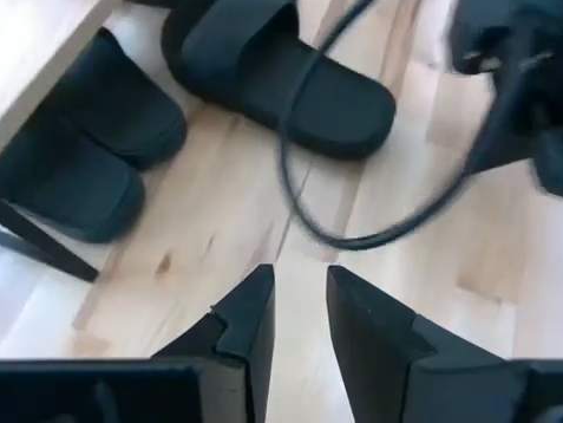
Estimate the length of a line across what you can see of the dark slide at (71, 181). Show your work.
Actual span ~ 7.3 cm
Edge pixels: (43, 220), (97, 146)
Span in pixels = sqrt((97 - 43)**2 + (220 - 146)**2) = 92 px
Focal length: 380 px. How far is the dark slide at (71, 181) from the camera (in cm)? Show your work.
Distance from the camera = focal length * actual span / span in pixels = 380 * 7.3 / 92 = 30.2 cm
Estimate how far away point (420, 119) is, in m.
0.349
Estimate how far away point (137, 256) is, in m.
0.310
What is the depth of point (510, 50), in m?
0.196
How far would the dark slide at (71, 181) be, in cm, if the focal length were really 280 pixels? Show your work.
Distance from the camera = focal length * actual span / span in pixels = 280 * 7.3 / 92 = 22.2 cm
